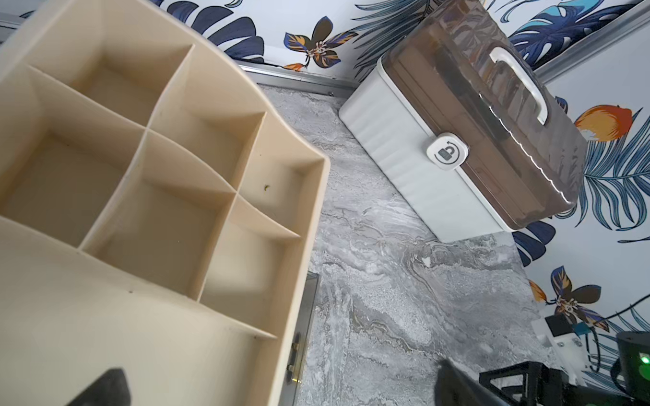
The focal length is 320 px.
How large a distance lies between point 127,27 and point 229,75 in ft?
0.182

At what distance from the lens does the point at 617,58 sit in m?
0.706

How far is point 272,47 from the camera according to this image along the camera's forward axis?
54.9 centimetres

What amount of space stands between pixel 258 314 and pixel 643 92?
2.746ft

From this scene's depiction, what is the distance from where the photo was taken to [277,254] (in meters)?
0.197

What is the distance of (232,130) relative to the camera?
7.84 inches

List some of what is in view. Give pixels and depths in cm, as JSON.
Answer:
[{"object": "beige organizer", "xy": [55, 191], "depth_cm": 14.3}]

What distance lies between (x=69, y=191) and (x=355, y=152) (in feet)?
1.623

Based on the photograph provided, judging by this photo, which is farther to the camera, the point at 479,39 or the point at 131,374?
the point at 479,39

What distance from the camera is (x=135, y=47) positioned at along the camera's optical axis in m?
0.162

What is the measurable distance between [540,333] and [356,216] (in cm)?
47.5

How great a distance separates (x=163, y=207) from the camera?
0.169 metres

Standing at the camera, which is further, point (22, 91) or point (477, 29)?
point (477, 29)

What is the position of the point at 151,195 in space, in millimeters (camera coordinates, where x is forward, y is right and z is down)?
(167, -96, -4)

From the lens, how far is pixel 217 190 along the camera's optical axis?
0.165 m

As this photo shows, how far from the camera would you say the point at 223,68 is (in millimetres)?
166

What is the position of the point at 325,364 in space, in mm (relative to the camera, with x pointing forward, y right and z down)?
(440, -3, 205)

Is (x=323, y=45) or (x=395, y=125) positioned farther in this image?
(x=323, y=45)
